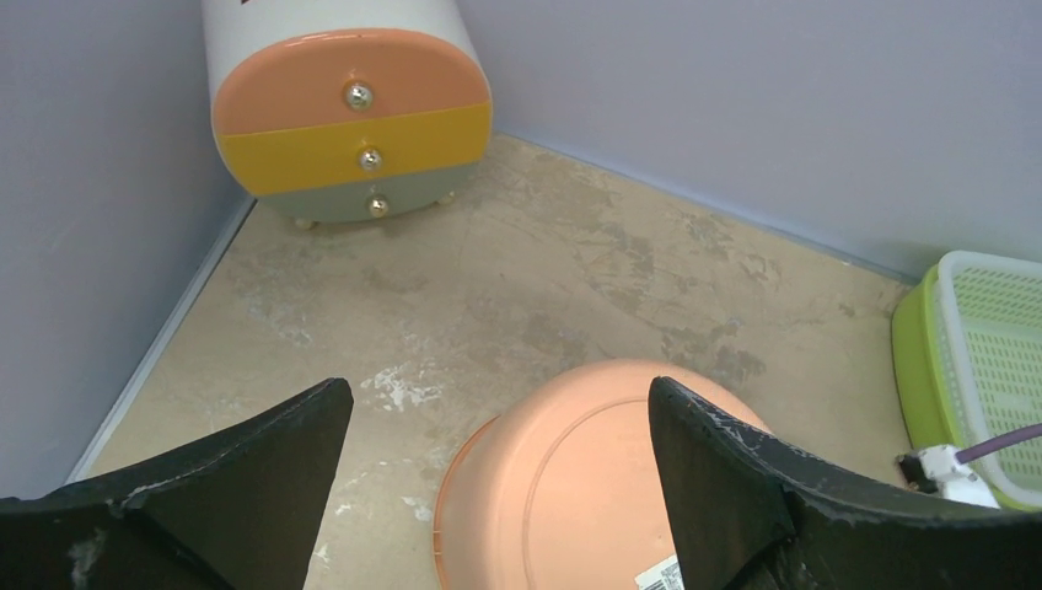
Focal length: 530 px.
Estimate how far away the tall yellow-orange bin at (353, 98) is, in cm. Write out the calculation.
True span ≈ 21.9 cm
Opposite edges: (211, 113), (490, 113)
Span in pixels = 490 - 211 = 279 px
Distance = focal length · true span / span in pixels = 530 · 21.9 / 279 = 41.6 cm
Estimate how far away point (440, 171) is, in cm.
52.9
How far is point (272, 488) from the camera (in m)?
0.100
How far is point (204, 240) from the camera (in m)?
0.556
